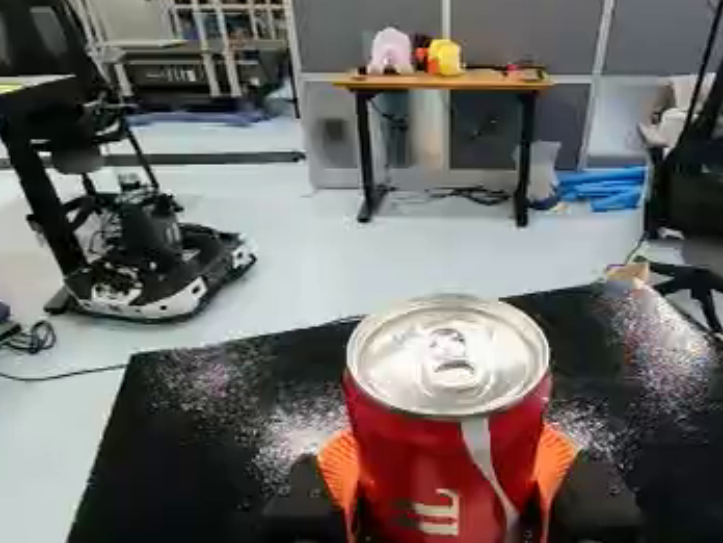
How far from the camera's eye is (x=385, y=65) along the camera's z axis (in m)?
2.656

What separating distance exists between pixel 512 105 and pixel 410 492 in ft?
9.897

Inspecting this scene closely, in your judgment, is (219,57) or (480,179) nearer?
(480,179)

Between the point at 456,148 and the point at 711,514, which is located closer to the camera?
the point at 711,514

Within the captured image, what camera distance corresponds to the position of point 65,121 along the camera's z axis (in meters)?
2.566

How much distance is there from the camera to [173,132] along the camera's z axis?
16.332 feet

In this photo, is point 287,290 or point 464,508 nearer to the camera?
point 464,508

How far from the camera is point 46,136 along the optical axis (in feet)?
8.331

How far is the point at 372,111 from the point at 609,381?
9.432 feet

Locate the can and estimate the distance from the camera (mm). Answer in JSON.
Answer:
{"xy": [449, 354], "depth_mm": 131}

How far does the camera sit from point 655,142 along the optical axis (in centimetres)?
169.0

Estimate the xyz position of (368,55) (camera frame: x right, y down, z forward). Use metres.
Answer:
(0.062, -1.169, 2.980)

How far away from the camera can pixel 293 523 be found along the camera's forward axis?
0.127 m

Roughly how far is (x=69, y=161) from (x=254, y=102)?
305.0 cm

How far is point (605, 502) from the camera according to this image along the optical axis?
12.0 cm

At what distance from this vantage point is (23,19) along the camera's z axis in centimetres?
224.2

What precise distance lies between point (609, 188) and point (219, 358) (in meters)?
2.814

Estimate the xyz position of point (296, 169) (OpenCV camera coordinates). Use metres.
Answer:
(-0.442, -0.706, 3.843)
